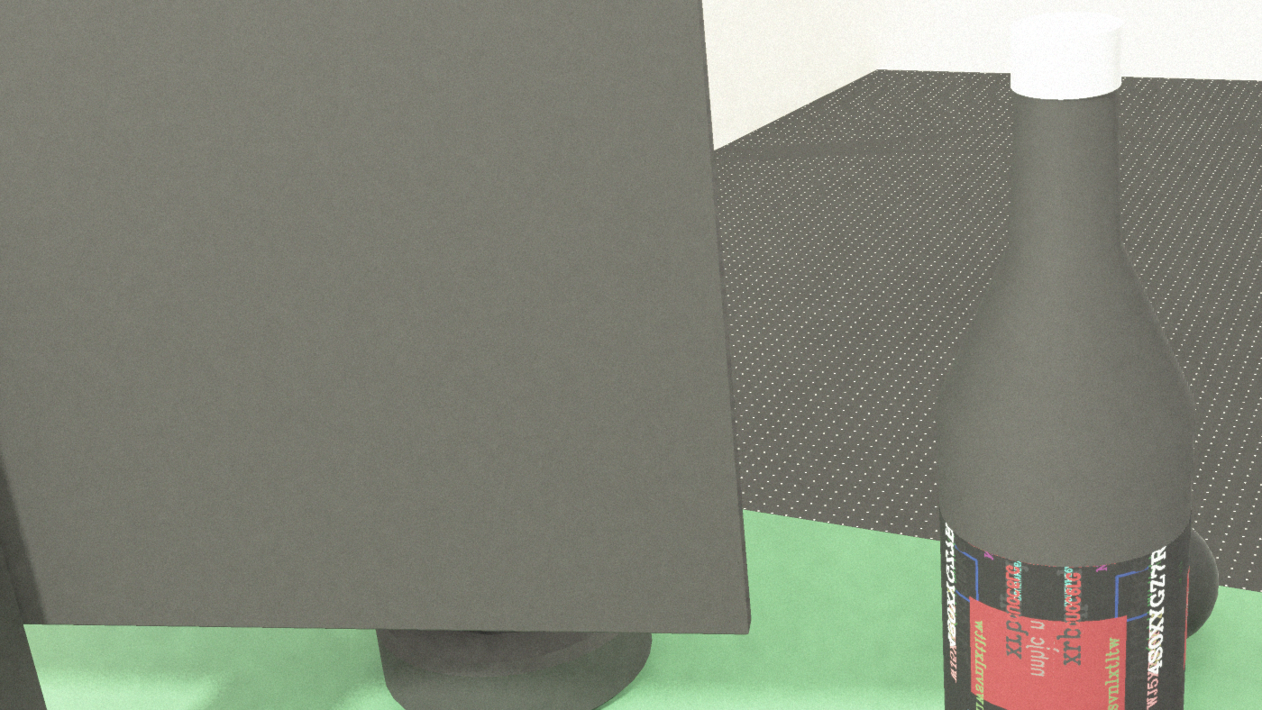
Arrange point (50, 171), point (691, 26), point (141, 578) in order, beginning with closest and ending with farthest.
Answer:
point (691, 26)
point (50, 171)
point (141, 578)

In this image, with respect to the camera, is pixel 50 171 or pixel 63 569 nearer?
pixel 50 171

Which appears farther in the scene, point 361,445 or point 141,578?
point 141,578

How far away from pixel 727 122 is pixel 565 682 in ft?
13.465

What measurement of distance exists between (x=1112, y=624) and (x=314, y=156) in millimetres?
271

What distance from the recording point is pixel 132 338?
51.6 cm

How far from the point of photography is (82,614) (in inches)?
22.19

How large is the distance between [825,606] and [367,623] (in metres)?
0.281

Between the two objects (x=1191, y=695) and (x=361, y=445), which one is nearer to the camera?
(x=361, y=445)

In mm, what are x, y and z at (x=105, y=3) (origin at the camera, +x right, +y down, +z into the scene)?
(-147, -98, 473)

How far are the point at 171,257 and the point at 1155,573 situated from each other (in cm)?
30.6

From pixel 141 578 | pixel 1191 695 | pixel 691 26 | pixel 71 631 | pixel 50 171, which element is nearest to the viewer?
pixel 691 26

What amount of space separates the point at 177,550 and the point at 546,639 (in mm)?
196

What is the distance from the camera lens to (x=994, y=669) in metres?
0.520

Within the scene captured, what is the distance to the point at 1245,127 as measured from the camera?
4.415 metres

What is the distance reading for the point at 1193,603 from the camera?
68.2cm

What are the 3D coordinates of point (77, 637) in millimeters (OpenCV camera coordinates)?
(-263, 134, 803)

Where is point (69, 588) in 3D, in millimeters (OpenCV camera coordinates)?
(-186, 77, 560)

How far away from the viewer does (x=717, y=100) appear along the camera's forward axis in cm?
465.3

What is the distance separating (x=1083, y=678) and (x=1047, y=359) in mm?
101

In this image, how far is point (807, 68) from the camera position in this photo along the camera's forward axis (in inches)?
196.44

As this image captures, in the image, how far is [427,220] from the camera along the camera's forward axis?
0.483m

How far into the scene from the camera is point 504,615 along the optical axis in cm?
53.4
